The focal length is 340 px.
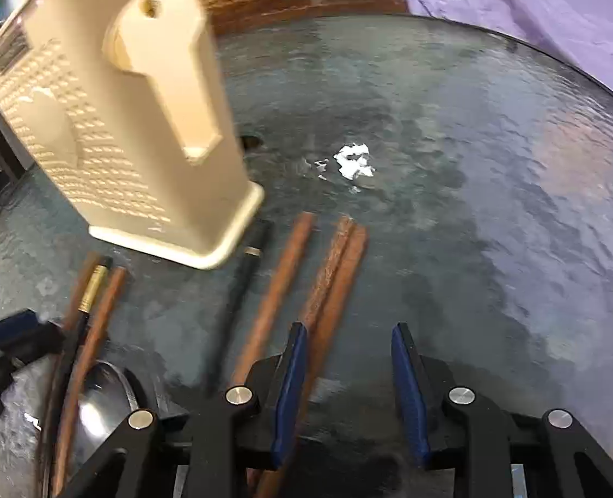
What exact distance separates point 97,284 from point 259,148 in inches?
5.79

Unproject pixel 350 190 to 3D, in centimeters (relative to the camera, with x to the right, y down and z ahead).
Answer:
(2.5, -3.4, 19.0)

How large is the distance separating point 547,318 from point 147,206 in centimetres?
19.4

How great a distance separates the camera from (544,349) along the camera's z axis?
113 millimetres

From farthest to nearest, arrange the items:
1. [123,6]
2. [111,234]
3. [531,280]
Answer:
[111,234]
[531,280]
[123,6]

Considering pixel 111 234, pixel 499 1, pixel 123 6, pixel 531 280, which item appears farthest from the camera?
pixel 499 1

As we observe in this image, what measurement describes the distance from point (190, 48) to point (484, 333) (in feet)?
0.575

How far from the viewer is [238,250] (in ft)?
0.588

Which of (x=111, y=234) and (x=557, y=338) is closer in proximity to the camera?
(x=557, y=338)

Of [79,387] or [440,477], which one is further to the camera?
[79,387]

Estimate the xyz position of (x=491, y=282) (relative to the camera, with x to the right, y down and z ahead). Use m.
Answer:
(0.085, 0.016, 0.138)

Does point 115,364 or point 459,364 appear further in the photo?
point 115,364

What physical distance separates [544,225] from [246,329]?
163mm

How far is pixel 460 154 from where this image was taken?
19.3cm

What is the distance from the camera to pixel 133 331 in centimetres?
16.2

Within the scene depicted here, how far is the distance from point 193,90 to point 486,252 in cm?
16.0

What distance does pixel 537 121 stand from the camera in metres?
0.203

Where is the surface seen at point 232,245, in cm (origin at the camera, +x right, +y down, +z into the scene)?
(-4.0, -0.2, 18.0)

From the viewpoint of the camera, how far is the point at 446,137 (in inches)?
8.08

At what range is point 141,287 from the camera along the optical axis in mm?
178

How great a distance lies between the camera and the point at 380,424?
4.47 inches

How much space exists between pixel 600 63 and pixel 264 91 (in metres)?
0.505

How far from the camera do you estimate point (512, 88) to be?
237 mm
